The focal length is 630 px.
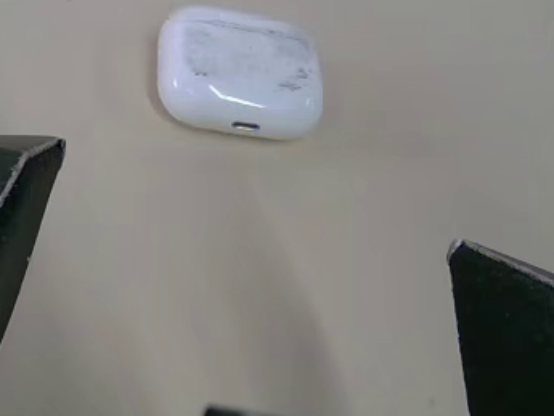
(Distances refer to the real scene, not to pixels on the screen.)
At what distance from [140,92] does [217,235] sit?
0.167 ft

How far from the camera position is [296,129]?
175mm

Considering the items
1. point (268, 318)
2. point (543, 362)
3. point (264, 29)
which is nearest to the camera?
point (543, 362)

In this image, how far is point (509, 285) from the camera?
0.09 m

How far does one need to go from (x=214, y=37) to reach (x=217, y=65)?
0.43 inches

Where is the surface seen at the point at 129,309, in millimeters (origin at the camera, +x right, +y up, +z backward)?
(-32, -22, -136)

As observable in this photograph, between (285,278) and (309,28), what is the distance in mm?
90

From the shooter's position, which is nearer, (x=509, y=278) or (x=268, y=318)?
(x=509, y=278)

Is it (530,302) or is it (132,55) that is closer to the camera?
(530,302)

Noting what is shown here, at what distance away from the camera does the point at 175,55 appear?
6.97 inches

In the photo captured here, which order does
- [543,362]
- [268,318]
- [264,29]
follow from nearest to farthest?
[543,362]
[268,318]
[264,29]

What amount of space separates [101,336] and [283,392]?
0.132 ft

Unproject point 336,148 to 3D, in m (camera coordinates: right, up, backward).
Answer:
(0.016, 0.017, -0.180)

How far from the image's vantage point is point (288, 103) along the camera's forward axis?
17.5cm

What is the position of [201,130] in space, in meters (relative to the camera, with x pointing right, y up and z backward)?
(-0.021, 0.021, -0.171)

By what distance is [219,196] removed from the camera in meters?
0.16

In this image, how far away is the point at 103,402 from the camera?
0.12 meters

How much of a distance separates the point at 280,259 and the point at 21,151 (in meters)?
0.09

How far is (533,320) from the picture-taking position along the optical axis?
0.282ft

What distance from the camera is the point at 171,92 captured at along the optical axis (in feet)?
0.56

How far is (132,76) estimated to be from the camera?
17.8cm

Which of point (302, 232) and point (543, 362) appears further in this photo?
point (302, 232)

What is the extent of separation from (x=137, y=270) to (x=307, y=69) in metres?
0.08
